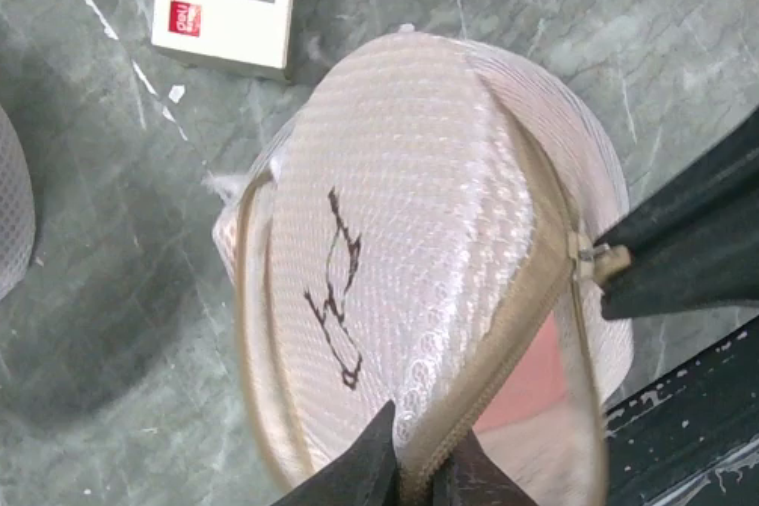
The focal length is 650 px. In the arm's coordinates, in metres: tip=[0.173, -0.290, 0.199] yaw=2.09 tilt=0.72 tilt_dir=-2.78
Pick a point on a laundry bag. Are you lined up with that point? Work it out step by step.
Laundry bag: at (396, 253)
Where the gripper would land, going straight down: (392, 302)
Gap right in the image ≈ -0.007 m
Gap up in the image ≈ 0.035 m
Image right, in the arm's axes = (cos(yaw), sin(yaw)) = (cos(2.09), sin(2.09)) = (-0.496, 0.868)
Image up, in the arm's axes = (-sin(yaw), cos(yaw)) = (-0.868, -0.496)
Move = gap right × image right + gap up × image up = -0.007 × (-0.496, 0.868) + 0.035 × (-0.868, -0.496) = (-0.027, -0.023) m
Target = tip + move = (0.173, -0.290) + (-0.027, -0.023) = (0.146, -0.313) m
Length of the move = √((-0.027)² + (-0.023)²) = 0.035 m
Lined up (within 0.02 m)? 0.035 ≥ 0.02, so no
